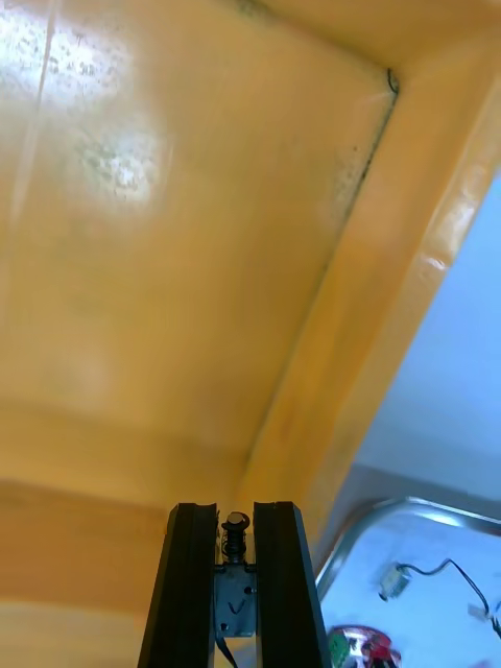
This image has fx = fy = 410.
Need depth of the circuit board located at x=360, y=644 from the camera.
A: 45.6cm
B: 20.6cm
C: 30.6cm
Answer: C
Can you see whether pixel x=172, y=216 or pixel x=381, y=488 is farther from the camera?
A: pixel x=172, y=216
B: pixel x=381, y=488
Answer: B
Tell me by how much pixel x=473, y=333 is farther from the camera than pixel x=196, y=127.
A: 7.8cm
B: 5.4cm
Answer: B
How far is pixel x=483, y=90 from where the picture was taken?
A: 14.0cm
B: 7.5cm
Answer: A
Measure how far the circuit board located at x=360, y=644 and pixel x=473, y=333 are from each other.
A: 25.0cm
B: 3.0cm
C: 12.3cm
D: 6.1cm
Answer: A
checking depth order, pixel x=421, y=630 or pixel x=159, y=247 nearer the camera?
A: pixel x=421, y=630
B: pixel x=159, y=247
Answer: B
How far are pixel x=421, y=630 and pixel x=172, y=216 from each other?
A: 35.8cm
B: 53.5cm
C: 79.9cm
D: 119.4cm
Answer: A
